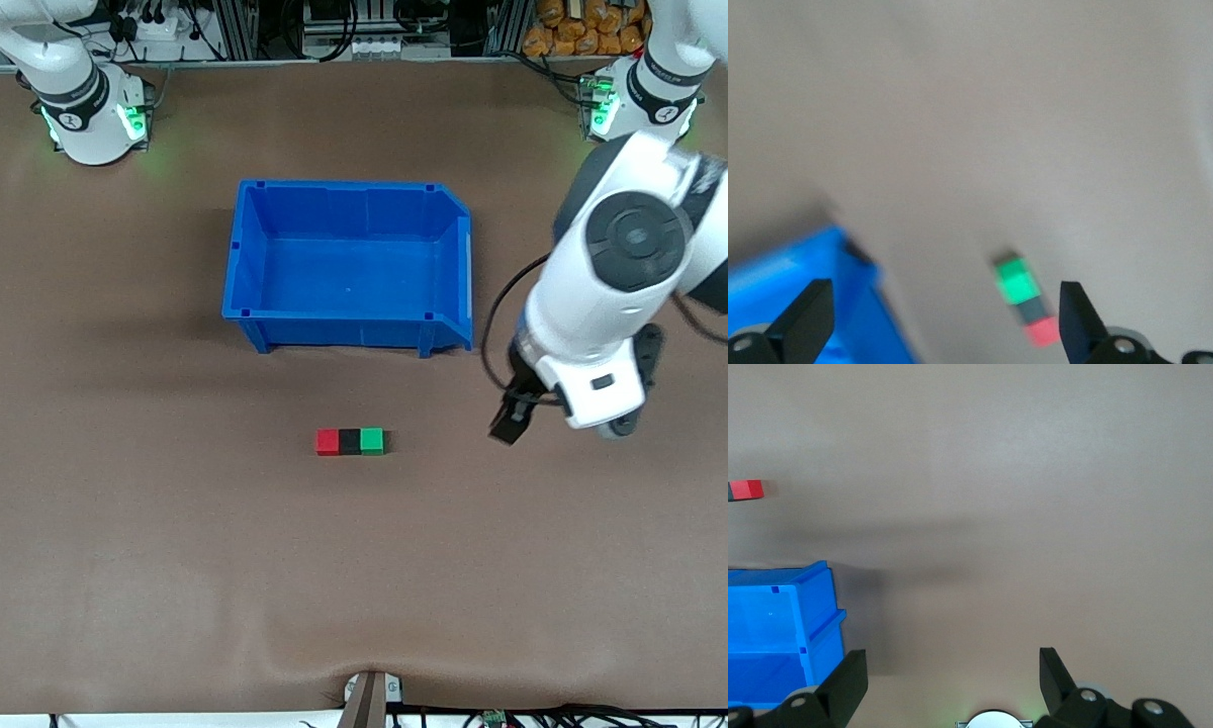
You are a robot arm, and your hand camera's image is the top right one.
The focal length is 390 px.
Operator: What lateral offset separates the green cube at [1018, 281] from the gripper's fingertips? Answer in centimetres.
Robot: 7.0 to the right
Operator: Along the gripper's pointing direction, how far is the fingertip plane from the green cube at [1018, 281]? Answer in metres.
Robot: 0.317
